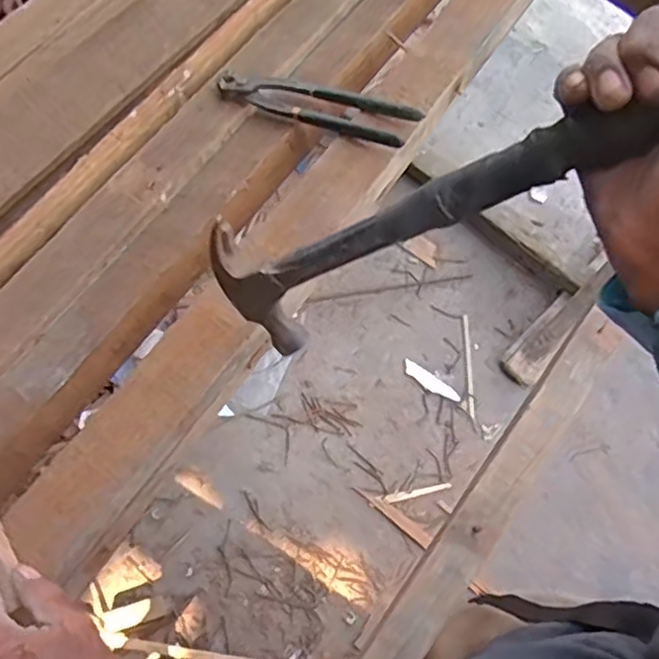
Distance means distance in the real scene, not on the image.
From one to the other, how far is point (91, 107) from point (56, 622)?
436 millimetres

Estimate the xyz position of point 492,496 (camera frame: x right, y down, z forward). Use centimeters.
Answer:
(13.6, 13.9, 55.9)

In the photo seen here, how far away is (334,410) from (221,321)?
34.48 inches

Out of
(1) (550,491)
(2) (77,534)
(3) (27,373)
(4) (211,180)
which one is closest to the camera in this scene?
(2) (77,534)

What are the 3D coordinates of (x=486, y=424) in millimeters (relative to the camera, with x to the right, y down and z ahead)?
(333, 203, 1421)

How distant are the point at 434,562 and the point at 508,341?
1.03 metres

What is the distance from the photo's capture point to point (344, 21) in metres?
0.76

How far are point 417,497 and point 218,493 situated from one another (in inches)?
15.63

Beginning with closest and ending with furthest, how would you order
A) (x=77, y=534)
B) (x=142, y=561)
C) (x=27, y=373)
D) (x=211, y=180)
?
(x=77, y=534), (x=27, y=373), (x=211, y=180), (x=142, y=561)

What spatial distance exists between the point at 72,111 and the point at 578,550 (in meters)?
1.21

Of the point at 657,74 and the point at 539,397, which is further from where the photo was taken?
the point at 539,397

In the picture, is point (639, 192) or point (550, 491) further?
point (550, 491)

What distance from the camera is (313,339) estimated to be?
4.823 feet

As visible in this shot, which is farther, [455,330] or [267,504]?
[455,330]

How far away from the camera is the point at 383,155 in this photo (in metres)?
0.64

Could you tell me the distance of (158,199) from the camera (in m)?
0.67

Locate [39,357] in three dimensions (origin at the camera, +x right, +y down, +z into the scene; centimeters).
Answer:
(-25.6, 2.5, 59.1)

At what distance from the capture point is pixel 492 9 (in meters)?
0.72

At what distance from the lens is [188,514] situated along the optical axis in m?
1.31

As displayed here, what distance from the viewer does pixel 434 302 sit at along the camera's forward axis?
1.55 metres

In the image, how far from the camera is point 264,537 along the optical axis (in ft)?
4.26

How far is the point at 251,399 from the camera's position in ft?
4.66

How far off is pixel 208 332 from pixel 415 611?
277 millimetres
